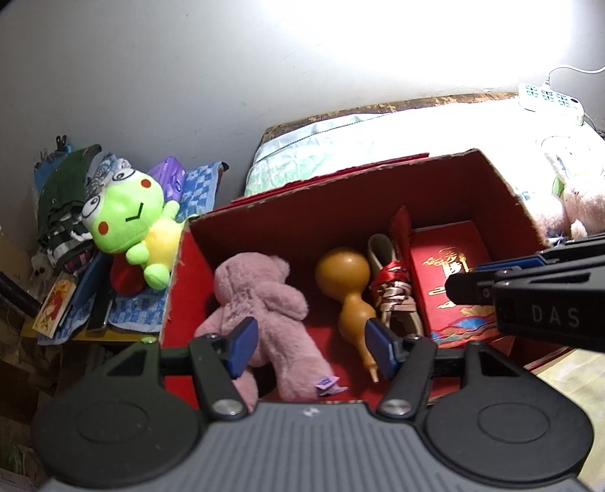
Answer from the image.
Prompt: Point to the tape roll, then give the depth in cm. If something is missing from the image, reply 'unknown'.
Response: unknown

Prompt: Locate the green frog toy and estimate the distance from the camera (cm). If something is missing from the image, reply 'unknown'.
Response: (131, 223), 37 cm

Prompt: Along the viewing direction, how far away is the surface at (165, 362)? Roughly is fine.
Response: ~9 cm

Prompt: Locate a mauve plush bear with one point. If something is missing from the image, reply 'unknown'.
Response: (259, 298)

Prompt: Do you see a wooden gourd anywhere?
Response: Yes

